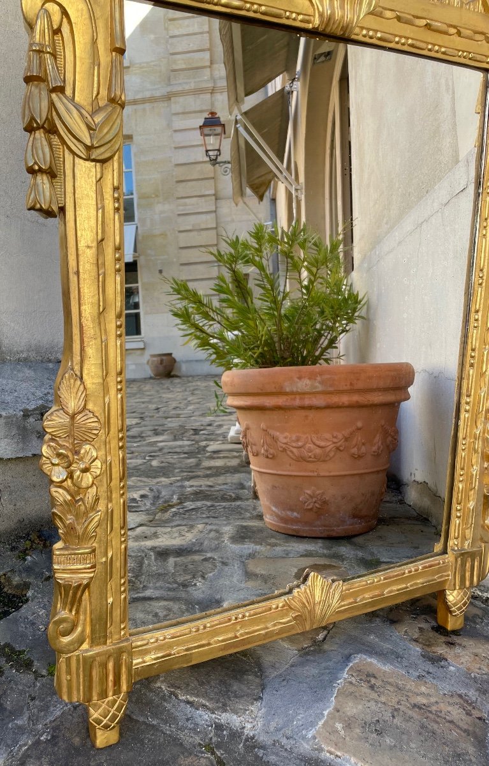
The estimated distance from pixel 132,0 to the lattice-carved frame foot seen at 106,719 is 93.7 centimetres.
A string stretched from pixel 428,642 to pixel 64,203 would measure 86.3 centimetres.
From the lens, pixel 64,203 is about 96.9 centimetres away.
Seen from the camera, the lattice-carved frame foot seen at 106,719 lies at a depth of 101.9 centimetres.
